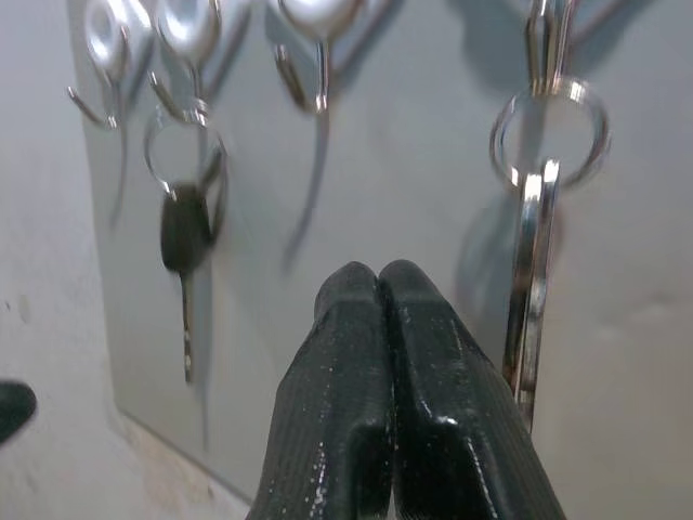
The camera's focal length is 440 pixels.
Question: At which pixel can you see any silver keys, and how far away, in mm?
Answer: (533, 271), 91 mm

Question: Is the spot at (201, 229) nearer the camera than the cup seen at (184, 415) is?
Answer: not visible

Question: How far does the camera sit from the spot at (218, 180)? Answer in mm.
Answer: 154 mm

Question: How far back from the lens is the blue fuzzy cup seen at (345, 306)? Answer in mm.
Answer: not visible

